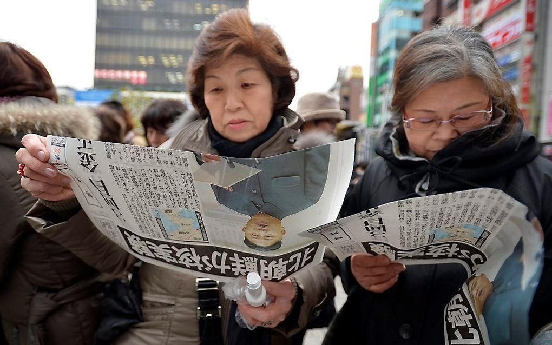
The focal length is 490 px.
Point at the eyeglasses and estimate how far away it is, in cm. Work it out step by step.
Pixel: (454, 121)
Endpoints: (405, 124), (492, 115)
Apparent size = √((492 − 405)² + (124 − 115)²) = 87 px
Real size ≈ 14.9 cm
Depth = focal length × real size / apparent size = 490 × 14.9 / 87 = 83.9 cm
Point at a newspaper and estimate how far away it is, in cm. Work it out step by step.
Pixel: (209, 204)
Endpoints: (74, 191), (336, 215)
Apparent size = √((336 − 74)² + (215 − 191)²) = 263 px
Real size ≈ 39.6 cm
Depth = focal length × real size / apparent size = 490 × 39.6 / 263 = 73.8 cm
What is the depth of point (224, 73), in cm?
95.0
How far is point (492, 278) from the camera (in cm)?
70.8
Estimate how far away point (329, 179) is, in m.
0.72
